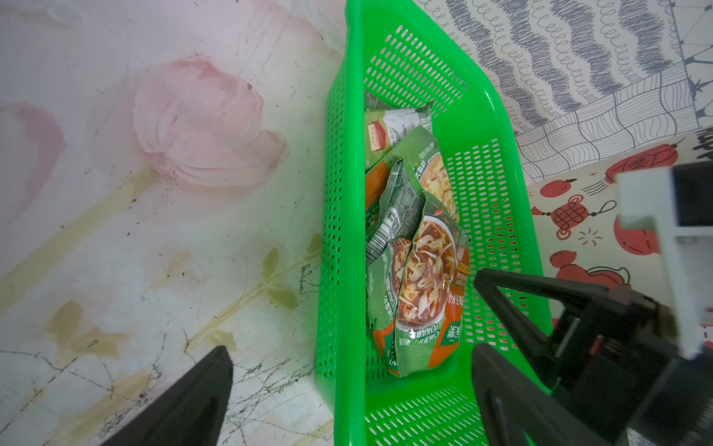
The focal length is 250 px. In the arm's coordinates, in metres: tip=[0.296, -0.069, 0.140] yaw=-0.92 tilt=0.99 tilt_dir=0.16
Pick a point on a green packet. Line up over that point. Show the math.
Green packet: pixel (387, 124)
Spot straight below the gripper: (258, 338)
Offset right in the image ≈ 0.075 m
Offset up in the image ≈ 0.171 m
Image right, in the arm's axes = (cos(yaw), sin(yaw)) = (cos(-0.92), sin(-0.92)) = (0.606, -0.796)
Image up, in the arm's axes = (-sin(yaw), cos(yaw)) = (0.796, 0.606)
Move = offset right × image right + offset up × image up = 0.075 × (0.606, -0.796) + 0.171 × (0.796, 0.606) = (0.182, 0.044) m
Target = tip + move = (0.296, -0.069) + (0.182, 0.044) = (0.478, -0.025) m
Distance to move = √(0.182² + 0.044²) = 0.187 m
Lined up already (within 0.02 m)? 0.187 ≥ 0.02, so no
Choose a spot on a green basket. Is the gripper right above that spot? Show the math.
Green basket: pixel (404, 61)
Spot straight below the gripper: (258, 338)
Offset right in the image ≈ 0.104 m
Offset up in the image ≈ 0.263 m
Image right, in the arm's axes = (cos(yaw), sin(yaw)) = (cos(-0.92), sin(-0.92)) = (0.606, -0.796)
Image up, in the arm's axes = (-sin(yaw), cos(yaw)) = (0.796, 0.606)
Move = offset right × image right + offset up × image up = 0.104 × (0.606, -0.796) + 0.263 × (0.796, 0.606) = (0.272, 0.077) m
Target = tip + move = (0.296, -0.069) + (0.272, 0.077) = (0.568, 0.008) m
Distance to move = √(0.272² + 0.077²) = 0.283 m
Lined up (within 0.02 m)? 0.283 ≥ 0.02, so no
